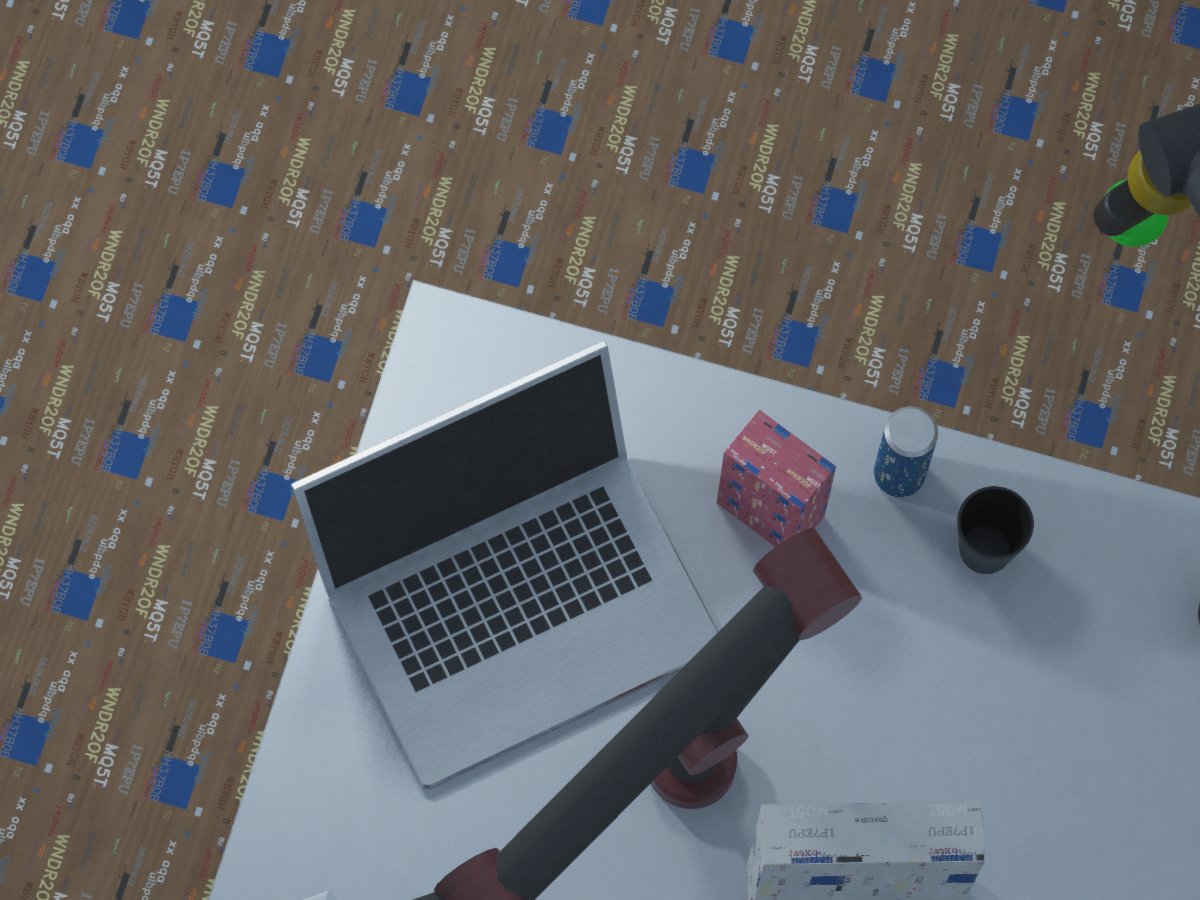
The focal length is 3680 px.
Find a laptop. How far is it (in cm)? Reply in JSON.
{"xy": [502, 568], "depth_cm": 369.2}
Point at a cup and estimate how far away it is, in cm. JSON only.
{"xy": [993, 528], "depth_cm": 372.3}
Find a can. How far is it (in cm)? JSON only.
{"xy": [905, 451], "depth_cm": 361.1}
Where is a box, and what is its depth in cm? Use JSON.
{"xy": [774, 481], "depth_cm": 357.2}
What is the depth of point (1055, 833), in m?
3.62
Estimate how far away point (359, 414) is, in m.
4.46
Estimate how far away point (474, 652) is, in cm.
366.3
